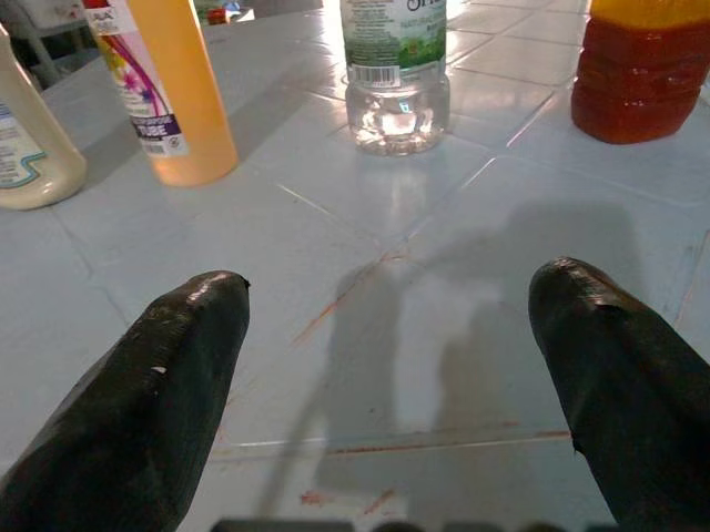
distance from camera to the surface at x=143, y=482?
Answer: 0.061m
Along the viewing direction, how far away is the orange squeeze bottle at x=162, y=89?
Answer: 0.237m
For this photo, is the surface at x=466, y=110 or the cream bottle at x=28, y=143 closer to the camera?
Answer: the cream bottle at x=28, y=143
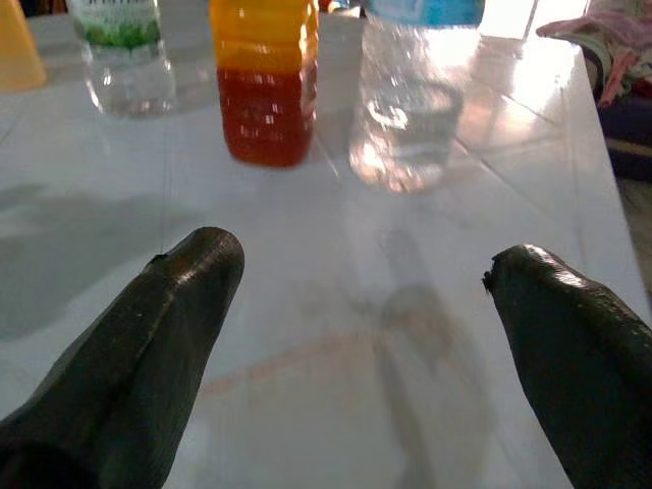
distance from camera to the juice bottle at x=267, y=86?
Answer: 0.230m
Along the viewing direction, how far away is the blue-capped bottle at x=413, y=97?
Answer: 0.214m
For this photo, is the surface at x=368, y=44 or the surface at x=450, y=345 closer to the camera?
Answer: the surface at x=450, y=345
